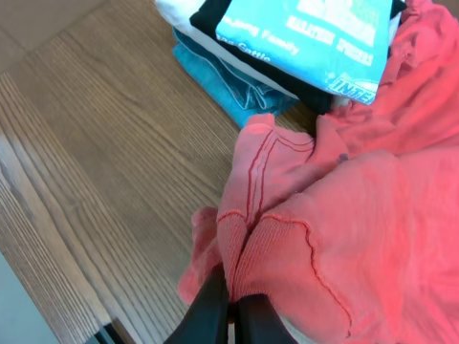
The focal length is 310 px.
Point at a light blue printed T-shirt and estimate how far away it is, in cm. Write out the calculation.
Location: (316, 37)
Endpoints: (245, 52), (386, 52)
Span in the image = 386 - 245 = 141 px
Real span: about 15.0 cm
Distance = focal length * real span / span in the image = 310 * 15.0 / 141 = 33.0 cm
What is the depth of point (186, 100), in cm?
44.8
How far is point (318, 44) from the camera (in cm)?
30.2
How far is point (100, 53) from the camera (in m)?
0.475
